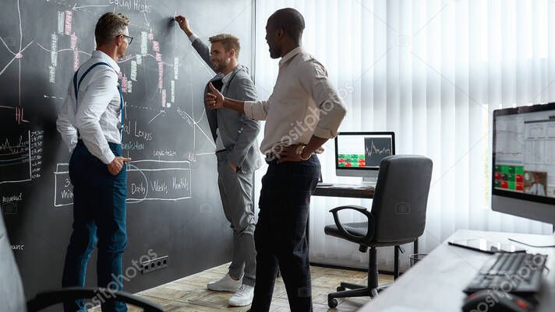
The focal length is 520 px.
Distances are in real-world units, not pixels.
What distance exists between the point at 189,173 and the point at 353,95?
1.47 metres

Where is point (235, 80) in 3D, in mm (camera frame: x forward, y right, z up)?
(3219, -263, 466)

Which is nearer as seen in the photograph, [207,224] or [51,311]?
[51,311]

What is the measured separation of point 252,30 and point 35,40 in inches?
89.9

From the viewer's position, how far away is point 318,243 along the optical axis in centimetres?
439

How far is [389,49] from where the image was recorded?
4.14 m

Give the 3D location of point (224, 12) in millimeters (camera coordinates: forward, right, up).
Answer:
(4269, -437, 1176)

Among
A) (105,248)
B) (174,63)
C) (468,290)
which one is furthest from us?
(174,63)

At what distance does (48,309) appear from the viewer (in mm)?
2727

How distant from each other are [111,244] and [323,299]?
1455mm

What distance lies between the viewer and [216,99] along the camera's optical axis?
8.90 feet

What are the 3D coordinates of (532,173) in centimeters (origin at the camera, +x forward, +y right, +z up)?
(164, 79, -5)

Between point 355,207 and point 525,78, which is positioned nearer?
point 355,207

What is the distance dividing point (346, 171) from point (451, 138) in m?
0.82

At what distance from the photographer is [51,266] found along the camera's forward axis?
9.06 ft

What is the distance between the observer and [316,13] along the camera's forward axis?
4.40 metres

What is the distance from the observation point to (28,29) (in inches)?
104

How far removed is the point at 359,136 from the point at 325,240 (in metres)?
0.97

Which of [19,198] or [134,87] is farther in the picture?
[134,87]

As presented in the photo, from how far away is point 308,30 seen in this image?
4.44 m

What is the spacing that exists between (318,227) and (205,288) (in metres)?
1.21

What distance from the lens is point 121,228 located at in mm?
2574

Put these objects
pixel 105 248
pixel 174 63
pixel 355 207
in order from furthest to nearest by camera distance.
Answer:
pixel 174 63 > pixel 355 207 > pixel 105 248
